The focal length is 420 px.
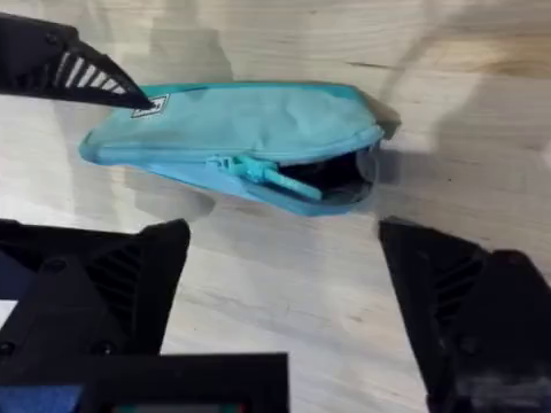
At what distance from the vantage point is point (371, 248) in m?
0.344

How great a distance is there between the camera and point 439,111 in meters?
0.297

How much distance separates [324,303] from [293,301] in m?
0.030

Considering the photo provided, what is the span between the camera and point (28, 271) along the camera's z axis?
27.0cm

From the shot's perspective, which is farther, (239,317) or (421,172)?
(239,317)

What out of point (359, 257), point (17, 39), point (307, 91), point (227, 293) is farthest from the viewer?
point (227, 293)

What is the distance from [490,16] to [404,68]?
61 mm

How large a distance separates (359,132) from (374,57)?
0.080 metres

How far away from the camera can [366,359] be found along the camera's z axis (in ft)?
1.226

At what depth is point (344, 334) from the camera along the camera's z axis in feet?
1.231

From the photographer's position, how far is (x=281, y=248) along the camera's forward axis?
14.82 inches

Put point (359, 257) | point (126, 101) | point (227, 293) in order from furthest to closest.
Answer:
1. point (227, 293)
2. point (359, 257)
3. point (126, 101)

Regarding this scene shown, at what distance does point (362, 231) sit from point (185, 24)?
0.751 ft

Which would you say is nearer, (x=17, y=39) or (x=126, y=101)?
(x=17, y=39)

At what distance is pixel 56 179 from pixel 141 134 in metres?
0.219

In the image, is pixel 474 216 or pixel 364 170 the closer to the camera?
pixel 364 170

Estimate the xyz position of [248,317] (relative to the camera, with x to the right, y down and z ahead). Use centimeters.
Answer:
(-2.6, 10.8, 41.1)

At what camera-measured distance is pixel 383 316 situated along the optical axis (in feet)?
1.169

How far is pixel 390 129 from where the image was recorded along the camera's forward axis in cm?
31.3

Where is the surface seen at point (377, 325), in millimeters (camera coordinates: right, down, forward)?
(87, 102, 361)

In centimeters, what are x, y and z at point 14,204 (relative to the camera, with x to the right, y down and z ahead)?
(-30.9, -0.2, 50.1)

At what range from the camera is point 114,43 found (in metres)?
0.387

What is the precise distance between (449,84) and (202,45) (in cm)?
20.0
